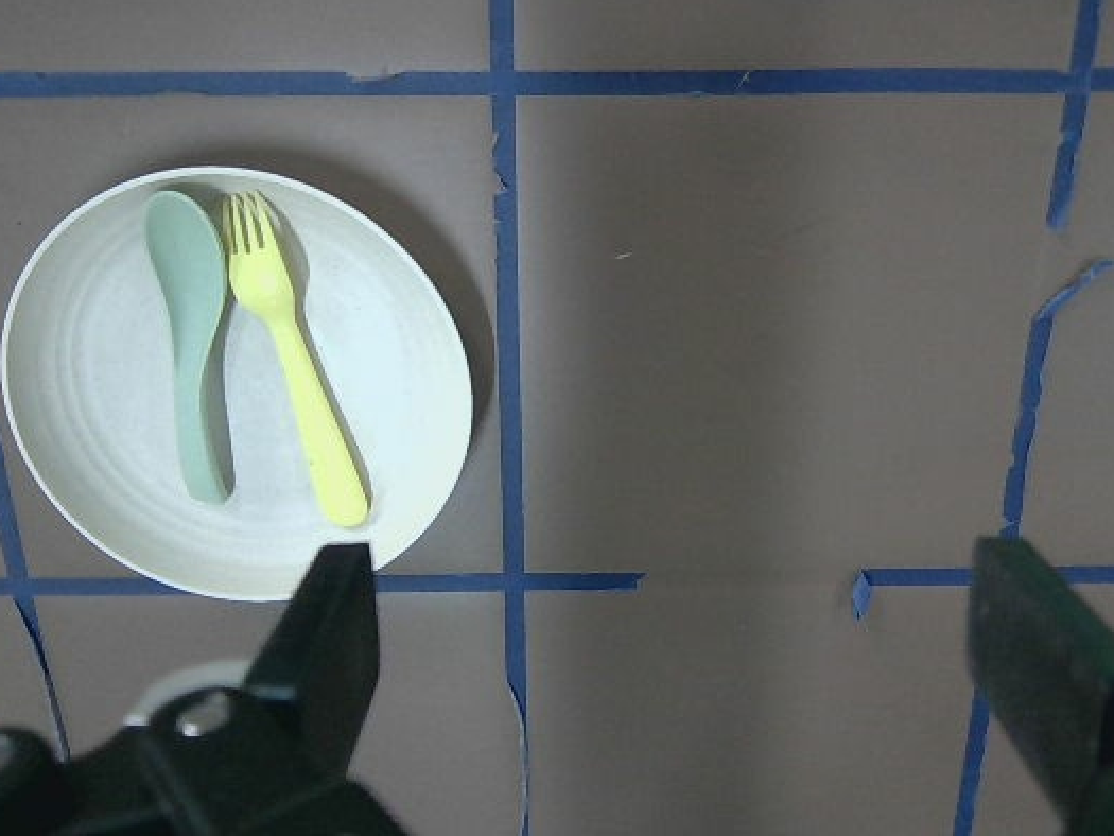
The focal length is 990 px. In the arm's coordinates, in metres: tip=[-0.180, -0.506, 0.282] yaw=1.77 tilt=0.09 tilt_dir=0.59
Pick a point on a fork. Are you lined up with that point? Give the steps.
Fork: pixel (257, 274)
Where the gripper would land: (616, 227)
Offset right in the image ≈ -0.149 m
Offset up in the image ≈ -0.012 m
Image right, in the arm's axes = (cos(yaw), sin(yaw)) = (cos(1.77), sin(1.77)) = (-0.198, 0.980)
Image up, in the arm's axes = (-sin(yaw), cos(yaw)) = (-0.980, -0.198)
Move = offset right × image right + offset up × image up = -0.149 × (-0.198, 0.980) + (-0.012) × (-0.980, -0.198) = (0.041, -0.144) m
New position = tip + move = (-0.180, -0.506) + (0.041, -0.144) = (-0.139, -0.650) m
Length of the move = √(0.041² + (-0.144)²) = 0.150 m
Lined up (within 0.02 m)? 0.150 ≥ 0.02, so no
